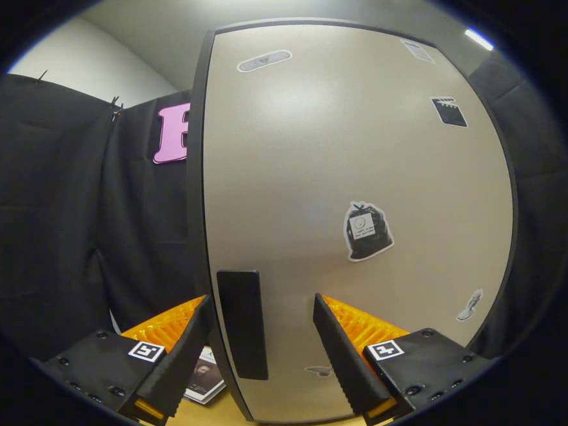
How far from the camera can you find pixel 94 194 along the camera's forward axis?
2.017 ft

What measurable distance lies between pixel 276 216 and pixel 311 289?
3.01 inches

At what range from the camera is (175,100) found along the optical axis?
0.736 meters

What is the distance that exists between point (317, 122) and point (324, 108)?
1.8cm

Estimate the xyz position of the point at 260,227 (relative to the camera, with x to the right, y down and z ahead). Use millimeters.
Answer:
(-19, 13, 166)

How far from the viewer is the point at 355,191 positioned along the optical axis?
6.33 inches

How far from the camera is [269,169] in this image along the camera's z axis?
16.5 centimetres

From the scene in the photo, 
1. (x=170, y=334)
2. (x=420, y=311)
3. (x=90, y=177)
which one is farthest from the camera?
(x=90, y=177)

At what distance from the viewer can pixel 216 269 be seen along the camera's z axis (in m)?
0.168

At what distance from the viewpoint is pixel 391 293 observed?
158mm

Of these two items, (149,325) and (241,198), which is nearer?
(149,325)

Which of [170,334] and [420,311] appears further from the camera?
[420,311]

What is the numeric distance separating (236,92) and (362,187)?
15.6cm

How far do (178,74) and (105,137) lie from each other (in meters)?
1.876

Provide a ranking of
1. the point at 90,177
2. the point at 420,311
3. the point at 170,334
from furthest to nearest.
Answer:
the point at 90,177, the point at 420,311, the point at 170,334

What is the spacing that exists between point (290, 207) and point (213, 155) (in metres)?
0.086

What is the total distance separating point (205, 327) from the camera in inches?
4.69

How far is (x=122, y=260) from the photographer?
62.9 cm

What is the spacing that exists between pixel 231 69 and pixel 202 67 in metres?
0.042

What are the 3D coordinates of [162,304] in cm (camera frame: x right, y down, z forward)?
(-48.4, 42.9, 65.3)

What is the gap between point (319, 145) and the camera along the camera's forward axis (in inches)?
6.39

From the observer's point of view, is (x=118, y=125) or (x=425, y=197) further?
(x=118, y=125)

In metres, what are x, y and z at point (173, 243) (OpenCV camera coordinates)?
(-0.403, 0.129, 0.672)
